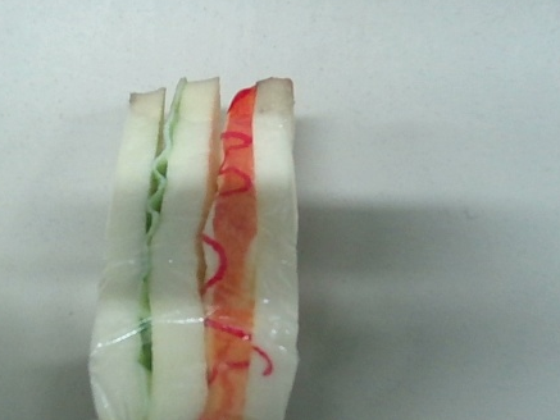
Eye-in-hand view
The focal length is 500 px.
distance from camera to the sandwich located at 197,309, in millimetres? Approx. 115 millimetres
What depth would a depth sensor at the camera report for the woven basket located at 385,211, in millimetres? This photo doesn't show any woven basket.
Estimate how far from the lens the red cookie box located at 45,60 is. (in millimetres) I can't find the red cookie box in this picture.
